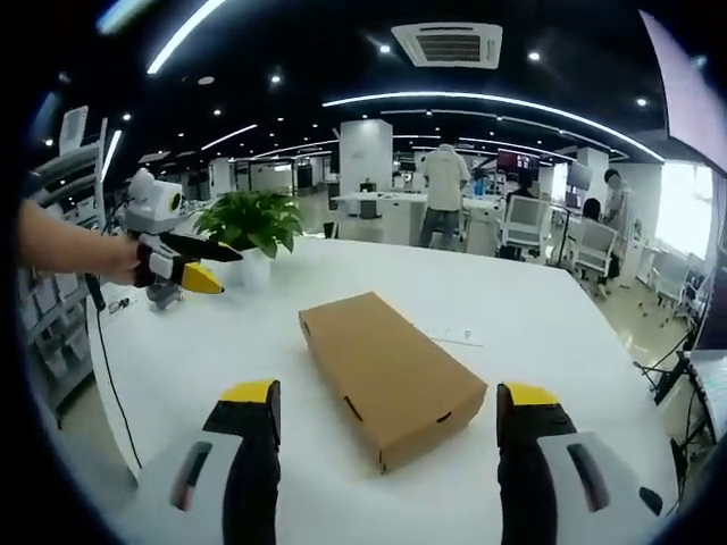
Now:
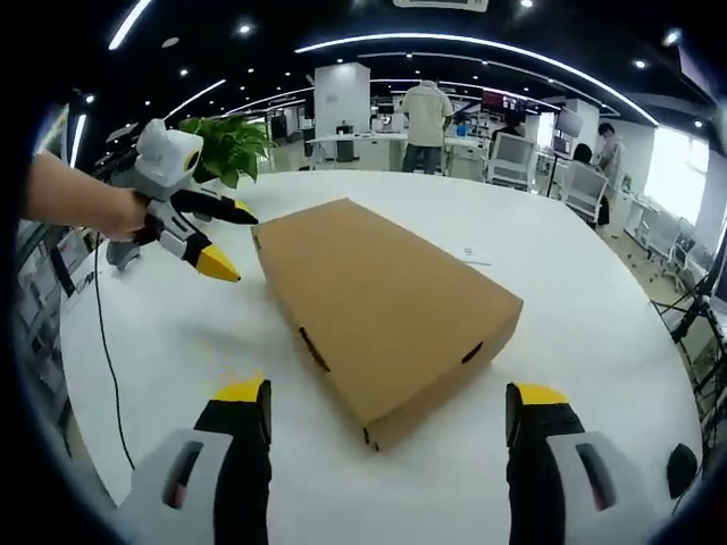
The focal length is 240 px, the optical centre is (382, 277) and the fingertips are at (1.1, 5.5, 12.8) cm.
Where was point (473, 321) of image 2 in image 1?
[450, 393]
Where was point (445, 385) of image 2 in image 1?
[431, 435]
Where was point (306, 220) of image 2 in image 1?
[341, 309]
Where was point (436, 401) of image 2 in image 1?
[427, 446]
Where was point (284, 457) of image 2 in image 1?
[304, 470]
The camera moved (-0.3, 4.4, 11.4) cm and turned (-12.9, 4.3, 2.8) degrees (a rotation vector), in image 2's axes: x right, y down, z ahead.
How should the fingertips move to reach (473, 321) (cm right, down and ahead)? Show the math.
Same point in image 1: (450, 393)
Lens distortion: too large to triangulate
Depth by eye ≈ 15.1 cm
Right of the camera ≈ 6.1 cm
Down from the camera ≈ 3.0 cm
From the fingertips = (right, down, depth) − fingertips = (6.1, 3.0, 15.1) − (1.1, 5.5, 12.8) = (5.0, -2.5, 2.3) cm
Between the fingers? no
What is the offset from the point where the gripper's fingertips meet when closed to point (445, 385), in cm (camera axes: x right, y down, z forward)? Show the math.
Same point in image 1: (431, 435)
Lens distortion: too large to triangulate
Depth by eye ≈ 13.6 cm
Right of the camera ≈ 4.0 cm
Down from the camera ≈ 6.8 cm
From the fingertips = (right, down, depth) − fingertips = (4.0, 6.8, 13.6) − (1.1, 5.5, 12.8) = (2.9, 1.3, 0.8) cm
Between the fingers? maybe
